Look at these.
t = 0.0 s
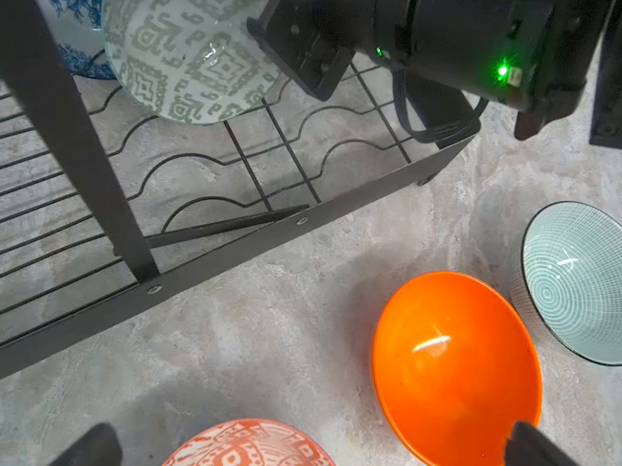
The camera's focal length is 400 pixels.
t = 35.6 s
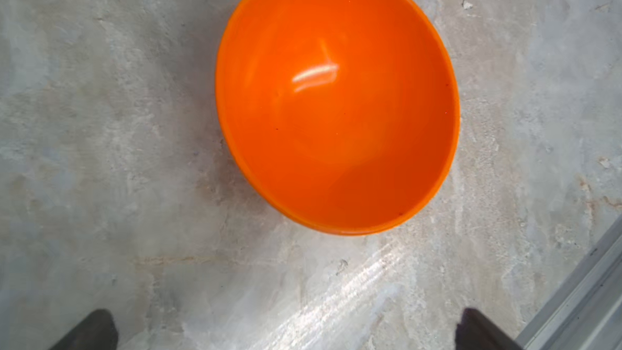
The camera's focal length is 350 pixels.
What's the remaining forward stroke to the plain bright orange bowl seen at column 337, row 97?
4.4in

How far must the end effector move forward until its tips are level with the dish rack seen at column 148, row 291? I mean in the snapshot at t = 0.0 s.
4.7in

